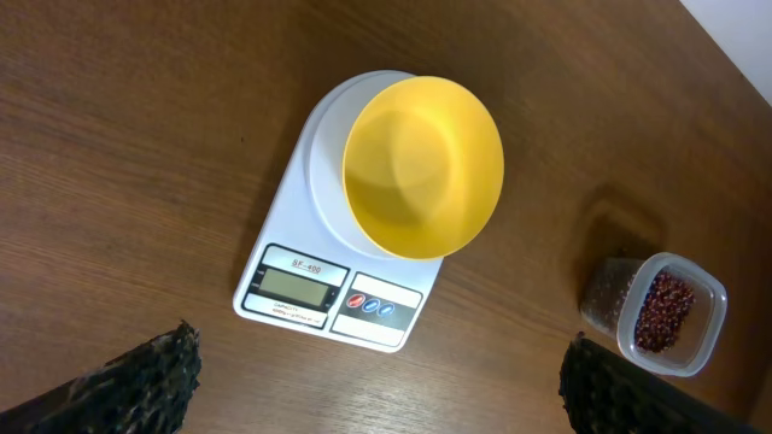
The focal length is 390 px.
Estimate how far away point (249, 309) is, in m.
0.292
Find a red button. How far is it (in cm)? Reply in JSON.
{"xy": [355, 301], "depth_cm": 32.1}
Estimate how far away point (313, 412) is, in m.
0.342
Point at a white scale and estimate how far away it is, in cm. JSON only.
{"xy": [326, 287], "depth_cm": 30.9}
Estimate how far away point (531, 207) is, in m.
0.407
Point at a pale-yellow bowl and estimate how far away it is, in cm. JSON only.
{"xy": [422, 154], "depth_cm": 30.1}
